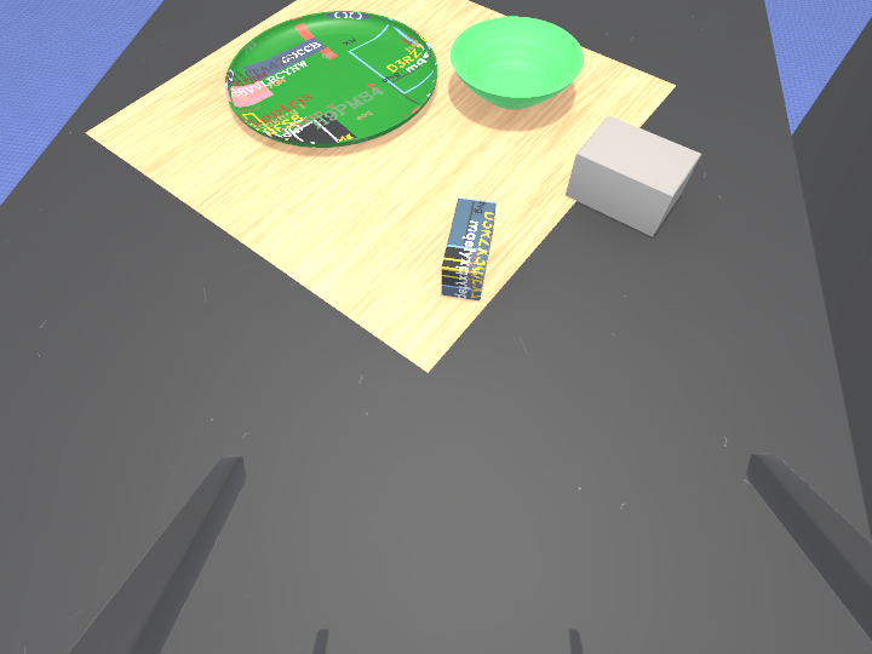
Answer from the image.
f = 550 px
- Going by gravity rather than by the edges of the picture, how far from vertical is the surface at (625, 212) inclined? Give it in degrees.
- About 0 degrees.
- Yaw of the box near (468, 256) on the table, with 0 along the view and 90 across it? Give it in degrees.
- About 12 degrees.
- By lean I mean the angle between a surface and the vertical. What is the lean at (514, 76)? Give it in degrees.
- About 90 degrees.
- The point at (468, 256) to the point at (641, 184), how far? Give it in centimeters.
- About 12.7 centimetres.
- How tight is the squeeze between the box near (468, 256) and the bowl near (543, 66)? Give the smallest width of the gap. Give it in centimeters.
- About 10.6 centimetres.
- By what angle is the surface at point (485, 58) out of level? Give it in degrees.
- About 45 degrees.
